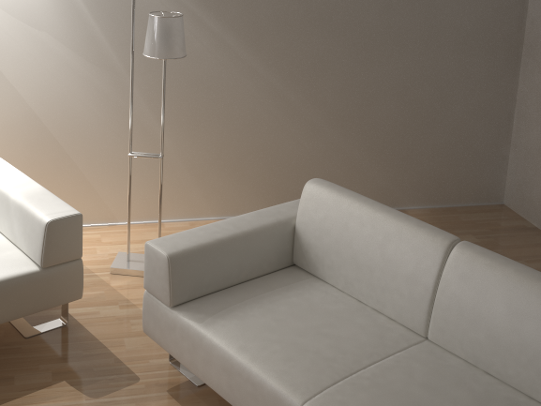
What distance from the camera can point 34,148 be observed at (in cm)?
438

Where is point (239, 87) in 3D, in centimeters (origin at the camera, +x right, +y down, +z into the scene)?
(-17, -64, 458)

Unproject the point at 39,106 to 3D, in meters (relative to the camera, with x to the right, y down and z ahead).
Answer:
(-1.23, -0.51, 4.30)

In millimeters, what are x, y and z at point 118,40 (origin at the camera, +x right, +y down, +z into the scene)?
(-811, -858, 4285)

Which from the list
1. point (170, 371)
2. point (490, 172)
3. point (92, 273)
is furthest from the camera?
point (490, 172)

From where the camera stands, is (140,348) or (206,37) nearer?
(140,348)

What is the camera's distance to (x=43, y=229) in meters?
3.29

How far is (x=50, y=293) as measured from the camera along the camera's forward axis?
11.1 feet

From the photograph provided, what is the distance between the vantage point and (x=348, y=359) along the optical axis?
9.40ft

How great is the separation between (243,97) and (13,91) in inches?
49.6

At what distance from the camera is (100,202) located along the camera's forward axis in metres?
4.61

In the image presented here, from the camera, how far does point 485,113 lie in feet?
16.7

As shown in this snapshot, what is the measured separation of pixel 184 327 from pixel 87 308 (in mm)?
917

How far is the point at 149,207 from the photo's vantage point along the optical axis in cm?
471

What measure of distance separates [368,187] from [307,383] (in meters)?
2.46

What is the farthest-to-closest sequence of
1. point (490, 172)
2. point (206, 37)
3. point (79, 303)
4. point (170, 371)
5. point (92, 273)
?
point (490, 172) → point (206, 37) → point (92, 273) → point (79, 303) → point (170, 371)

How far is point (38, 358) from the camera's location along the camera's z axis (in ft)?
11.3

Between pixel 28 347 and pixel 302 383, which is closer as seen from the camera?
pixel 302 383

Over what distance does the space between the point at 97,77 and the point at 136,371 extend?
1.66 meters

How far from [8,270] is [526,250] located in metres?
2.85

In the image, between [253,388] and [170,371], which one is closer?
[253,388]

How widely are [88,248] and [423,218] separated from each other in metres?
2.00

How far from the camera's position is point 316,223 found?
3369 mm
